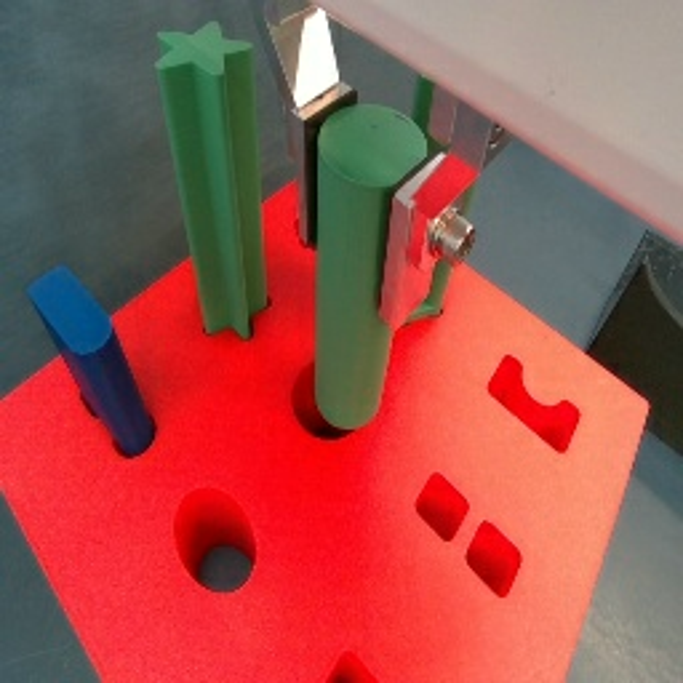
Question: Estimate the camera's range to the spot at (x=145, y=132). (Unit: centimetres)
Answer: 26.2

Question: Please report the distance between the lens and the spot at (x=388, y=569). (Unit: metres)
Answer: 0.163

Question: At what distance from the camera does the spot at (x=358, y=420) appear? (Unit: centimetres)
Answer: 18.1

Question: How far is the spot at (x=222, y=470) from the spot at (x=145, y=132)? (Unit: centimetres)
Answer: 17.9

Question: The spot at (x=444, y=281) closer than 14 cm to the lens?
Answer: No.

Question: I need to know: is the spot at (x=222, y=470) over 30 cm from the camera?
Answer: No.

